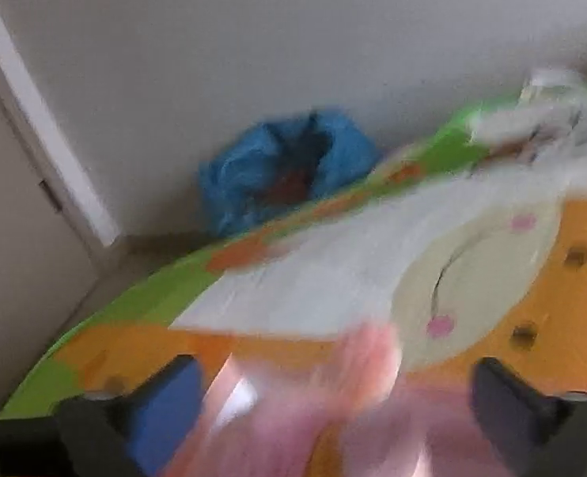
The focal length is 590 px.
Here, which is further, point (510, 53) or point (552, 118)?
point (510, 53)

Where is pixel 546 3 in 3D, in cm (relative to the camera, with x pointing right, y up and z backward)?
(40.1, 37.8, -83.1)

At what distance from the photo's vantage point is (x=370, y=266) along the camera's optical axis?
1.356 feet

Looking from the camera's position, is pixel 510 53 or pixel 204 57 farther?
pixel 204 57

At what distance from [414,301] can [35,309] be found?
138.4 cm

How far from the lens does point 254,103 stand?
3.952ft

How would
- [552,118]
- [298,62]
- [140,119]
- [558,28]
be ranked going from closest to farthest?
[552,118], [558,28], [298,62], [140,119]

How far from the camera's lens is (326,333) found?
1.249 ft

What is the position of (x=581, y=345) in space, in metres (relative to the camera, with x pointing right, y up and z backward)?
(0.155, -0.058, -0.288)

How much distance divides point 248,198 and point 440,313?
87.3cm

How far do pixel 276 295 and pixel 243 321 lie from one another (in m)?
0.03

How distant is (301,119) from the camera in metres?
1.14

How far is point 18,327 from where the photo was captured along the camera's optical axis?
4.762 feet

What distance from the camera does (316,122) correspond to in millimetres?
1103

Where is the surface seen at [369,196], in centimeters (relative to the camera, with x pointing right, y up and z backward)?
(7.0, 3.9, -54.4)

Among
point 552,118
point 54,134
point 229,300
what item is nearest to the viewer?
point 229,300

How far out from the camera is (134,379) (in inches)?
16.78

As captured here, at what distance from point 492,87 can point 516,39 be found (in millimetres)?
102

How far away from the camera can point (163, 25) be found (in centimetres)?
116.2

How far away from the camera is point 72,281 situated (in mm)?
1599

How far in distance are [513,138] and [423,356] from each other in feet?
1.18

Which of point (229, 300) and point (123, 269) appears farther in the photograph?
point (123, 269)

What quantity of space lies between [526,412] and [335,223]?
402mm
